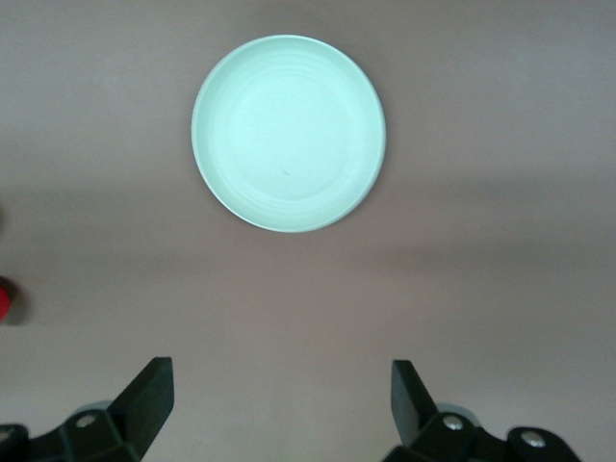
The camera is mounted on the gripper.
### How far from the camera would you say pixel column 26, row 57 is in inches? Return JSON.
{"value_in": 17.6}

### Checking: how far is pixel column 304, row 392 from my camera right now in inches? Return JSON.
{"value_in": 22.4}

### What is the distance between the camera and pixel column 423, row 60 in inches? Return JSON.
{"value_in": 16.8}

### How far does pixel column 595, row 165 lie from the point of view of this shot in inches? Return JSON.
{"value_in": 17.8}

